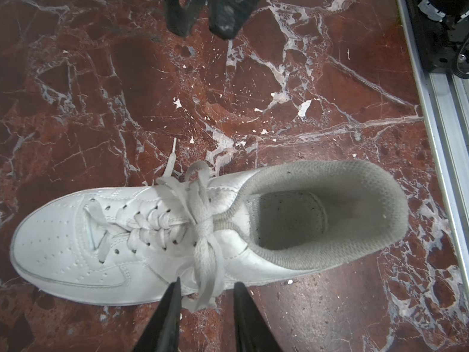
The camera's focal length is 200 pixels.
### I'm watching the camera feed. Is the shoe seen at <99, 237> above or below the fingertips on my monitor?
above

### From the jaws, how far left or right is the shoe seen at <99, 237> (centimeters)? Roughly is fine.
left by 8

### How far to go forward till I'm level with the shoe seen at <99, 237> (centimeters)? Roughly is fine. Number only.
5

